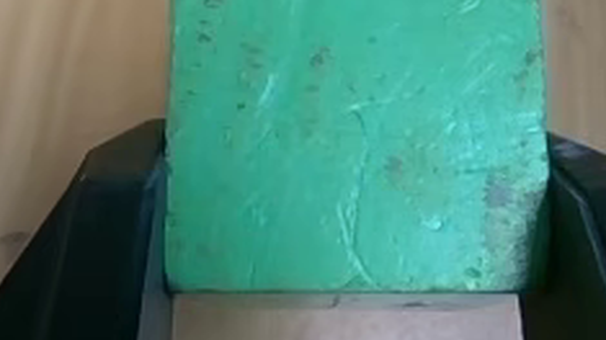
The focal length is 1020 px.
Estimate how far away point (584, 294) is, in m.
0.095
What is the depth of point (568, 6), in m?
0.265
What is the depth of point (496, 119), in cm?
10.7
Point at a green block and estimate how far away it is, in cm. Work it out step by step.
Position in the image: (357, 145)
Opposite edges: (167, 108), (544, 112)
Size in pixels = sqrt((544 - 167)**2 + (112 - 108)**2) = 377 px
Actual size ~ 4.0 cm
Depth = focal length * actual size / size in pixels = 1020 * 4.0 / 377 = 10.8 cm
